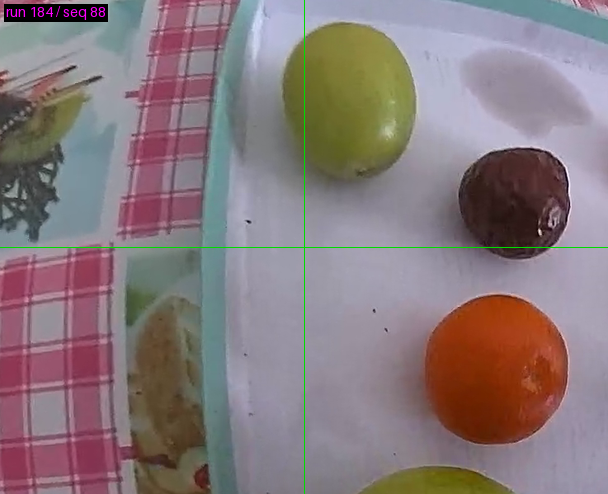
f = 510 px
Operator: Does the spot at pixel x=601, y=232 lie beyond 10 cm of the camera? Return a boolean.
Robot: True
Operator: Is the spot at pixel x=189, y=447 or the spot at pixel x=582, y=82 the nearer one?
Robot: The spot at pixel x=189, y=447 is closer.
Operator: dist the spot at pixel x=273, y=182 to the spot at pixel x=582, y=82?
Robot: Straight line: 15.0 cm.
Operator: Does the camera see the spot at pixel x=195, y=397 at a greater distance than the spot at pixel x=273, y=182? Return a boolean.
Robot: False
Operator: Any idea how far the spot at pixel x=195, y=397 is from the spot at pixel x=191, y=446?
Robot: Roughly 1.3 cm.
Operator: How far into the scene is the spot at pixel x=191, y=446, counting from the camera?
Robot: It's about 12.8 cm away.
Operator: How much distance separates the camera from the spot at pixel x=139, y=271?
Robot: I'd estimate 14.8 cm.
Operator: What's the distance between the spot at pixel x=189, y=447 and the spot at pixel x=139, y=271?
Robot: Looks like 5.4 cm.
